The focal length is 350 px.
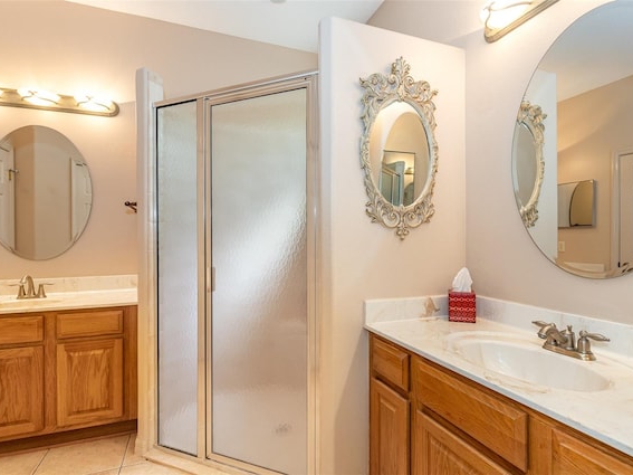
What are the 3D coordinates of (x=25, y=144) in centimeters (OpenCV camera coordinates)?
(-206, -66, 251)

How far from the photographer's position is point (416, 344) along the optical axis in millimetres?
1359

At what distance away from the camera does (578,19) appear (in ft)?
4.31

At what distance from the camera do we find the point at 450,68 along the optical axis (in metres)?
1.83

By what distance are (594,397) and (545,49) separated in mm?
1346

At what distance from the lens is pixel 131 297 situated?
8.00 feet

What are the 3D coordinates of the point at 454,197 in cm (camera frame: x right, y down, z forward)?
(75, -22, 187)

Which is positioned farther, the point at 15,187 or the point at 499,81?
the point at 15,187

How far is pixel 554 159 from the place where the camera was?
141 cm

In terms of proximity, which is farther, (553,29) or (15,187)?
(15,187)

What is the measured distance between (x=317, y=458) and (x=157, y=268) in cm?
137

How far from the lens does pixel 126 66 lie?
2704 millimetres

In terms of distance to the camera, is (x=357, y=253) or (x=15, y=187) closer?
(x=357, y=253)

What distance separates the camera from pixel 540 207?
1.47m

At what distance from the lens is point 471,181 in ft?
6.05

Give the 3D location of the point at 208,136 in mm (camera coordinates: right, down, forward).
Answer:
(-606, -565, 1969)

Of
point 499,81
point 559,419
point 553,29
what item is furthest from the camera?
point 499,81

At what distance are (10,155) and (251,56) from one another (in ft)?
6.38

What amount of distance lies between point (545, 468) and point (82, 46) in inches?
138

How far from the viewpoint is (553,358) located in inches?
47.9

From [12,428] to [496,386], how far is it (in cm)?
262

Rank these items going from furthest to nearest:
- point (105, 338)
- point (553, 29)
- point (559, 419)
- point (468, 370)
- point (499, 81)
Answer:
point (105, 338)
point (499, 81)
point (553, 29)
point (468, 370)
point (559, 419)

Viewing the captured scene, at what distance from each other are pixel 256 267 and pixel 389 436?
103cm
